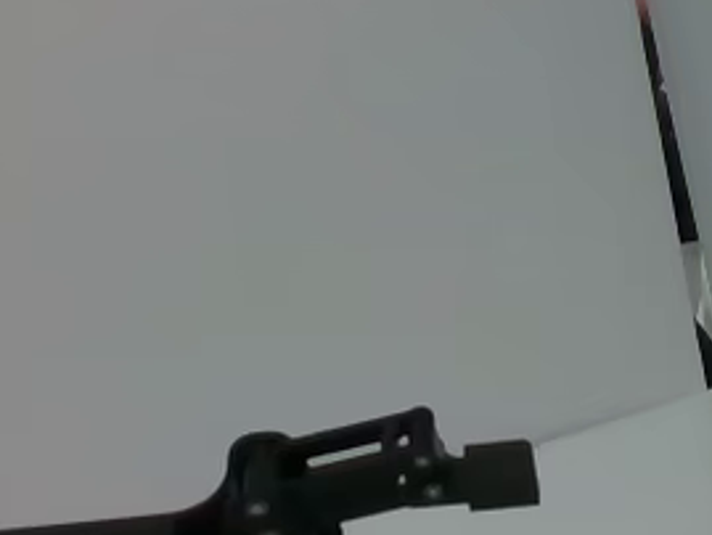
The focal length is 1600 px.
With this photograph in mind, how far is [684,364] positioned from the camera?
0.938 metres

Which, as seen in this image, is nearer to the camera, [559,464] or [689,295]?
[559,464]

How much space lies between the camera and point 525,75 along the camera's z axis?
0.903 m

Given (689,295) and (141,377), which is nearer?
(141,377)

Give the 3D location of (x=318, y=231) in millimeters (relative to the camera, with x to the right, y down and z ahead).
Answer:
(-20, -19, 861)

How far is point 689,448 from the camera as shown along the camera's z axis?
80.1 centimetres

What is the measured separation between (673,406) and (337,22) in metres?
0.295

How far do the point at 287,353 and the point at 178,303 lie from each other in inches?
2.48

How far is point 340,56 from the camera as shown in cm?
86.5

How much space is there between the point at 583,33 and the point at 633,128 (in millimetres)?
63

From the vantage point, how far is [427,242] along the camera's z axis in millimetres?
882

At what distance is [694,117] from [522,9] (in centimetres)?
12.4

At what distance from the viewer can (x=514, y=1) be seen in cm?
90.0

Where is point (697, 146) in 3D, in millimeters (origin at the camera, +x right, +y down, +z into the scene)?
(202, -72, 937)

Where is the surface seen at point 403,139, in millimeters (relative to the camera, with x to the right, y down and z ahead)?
(26, -70, 877)

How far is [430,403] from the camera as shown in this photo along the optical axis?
88.2 cm

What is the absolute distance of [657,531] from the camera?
65.9cm

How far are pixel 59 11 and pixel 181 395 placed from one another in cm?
20.0

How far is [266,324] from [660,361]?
9.49 inches

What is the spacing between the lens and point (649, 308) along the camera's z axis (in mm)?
931

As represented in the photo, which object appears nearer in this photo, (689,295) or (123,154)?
(123,154)
